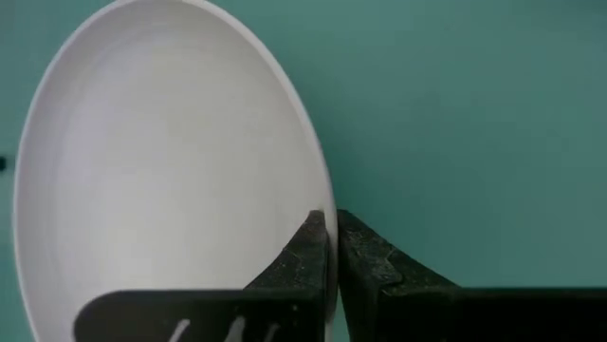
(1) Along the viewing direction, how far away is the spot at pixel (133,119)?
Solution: I'd say 0.154 m.
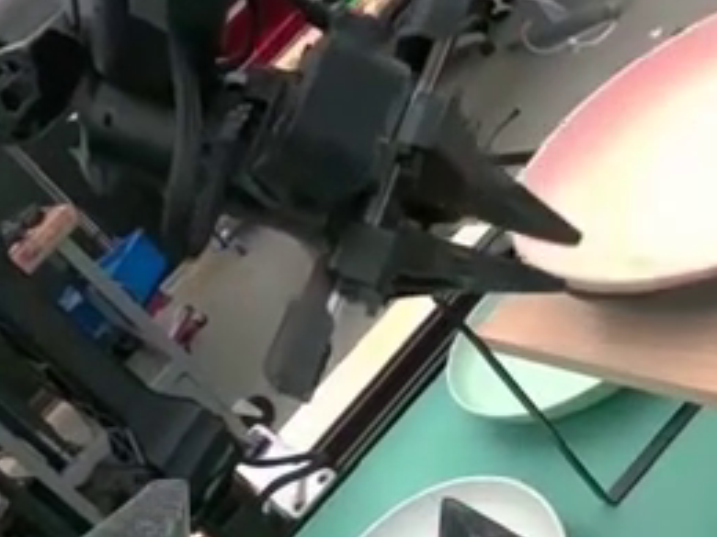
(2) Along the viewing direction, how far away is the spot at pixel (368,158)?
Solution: I'd say 0.330 m.
